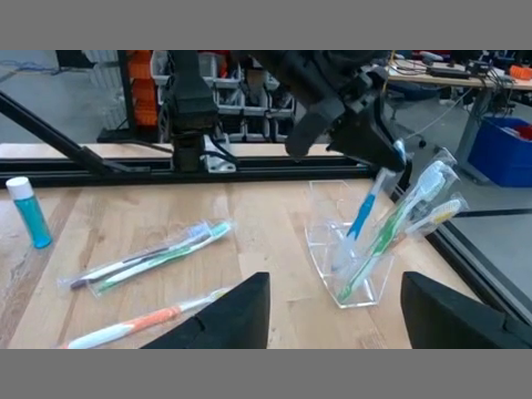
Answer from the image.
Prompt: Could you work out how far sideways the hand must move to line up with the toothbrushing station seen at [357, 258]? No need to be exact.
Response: Right by 54 mm.

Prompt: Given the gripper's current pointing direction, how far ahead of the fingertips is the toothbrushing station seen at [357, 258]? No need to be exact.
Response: ~277 mm.

